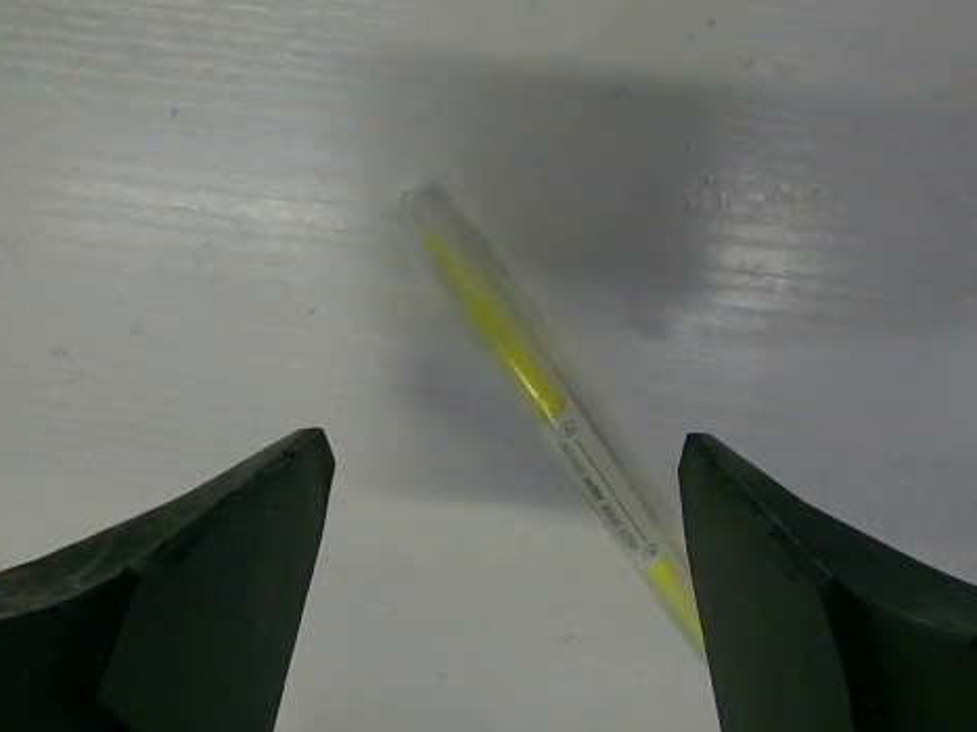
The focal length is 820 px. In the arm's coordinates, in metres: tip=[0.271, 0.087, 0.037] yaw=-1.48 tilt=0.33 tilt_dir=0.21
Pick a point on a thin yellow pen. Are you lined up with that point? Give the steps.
Thin yellow pen: at (547, 398)
Going straight down, the gripper lands at: (511, 374)
Offset right in the image ≈ 0.007 m
Offset up in the image ≈ -0.007 m
Image right, in the arm's axes = (cos(yaw), sin(yaw)) = (cos(-1.48), sin(-1.48)) = (0.091, -0.996)
Image up, in the arm's axes = (-sin(yaw), cos(yaw)) = (0.996, 0.091)
Move = offset right · image right + offset up · image up = 0.007 · (0.091, -0.996) + (-0.007) · (0.996, 0.091) = (-0.006, -0.008) m
New position = tip + move = (0.271, 0.087) + (-0.006, -0.008) = (0.265, 0.079) m
Distance to move = √((-0.006)² + (-0.008)²) = 0.010 m
Lined up (within 0.02 m)? 0.010 < 0.02, so yes
